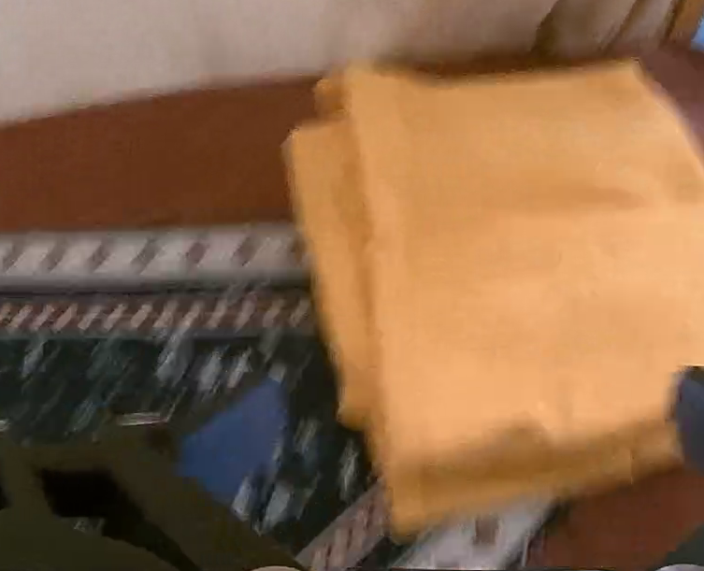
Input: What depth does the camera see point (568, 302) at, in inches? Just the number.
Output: 10.3
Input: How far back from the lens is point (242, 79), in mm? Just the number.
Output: 357
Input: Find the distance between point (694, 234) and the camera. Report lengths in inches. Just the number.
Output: 10.8
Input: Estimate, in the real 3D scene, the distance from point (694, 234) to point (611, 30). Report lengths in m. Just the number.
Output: 0.155
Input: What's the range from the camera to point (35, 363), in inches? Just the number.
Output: 10.1
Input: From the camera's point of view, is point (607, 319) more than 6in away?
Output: yes
